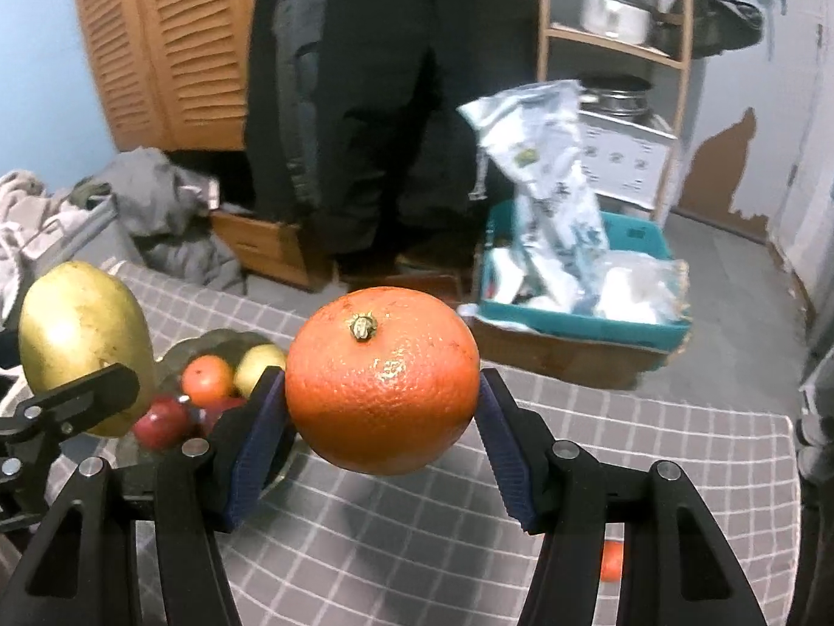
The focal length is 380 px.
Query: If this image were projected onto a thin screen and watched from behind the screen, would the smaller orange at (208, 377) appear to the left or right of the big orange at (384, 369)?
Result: Right
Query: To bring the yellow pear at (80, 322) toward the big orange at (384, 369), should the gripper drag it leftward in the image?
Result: No
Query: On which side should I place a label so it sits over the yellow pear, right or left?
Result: Left
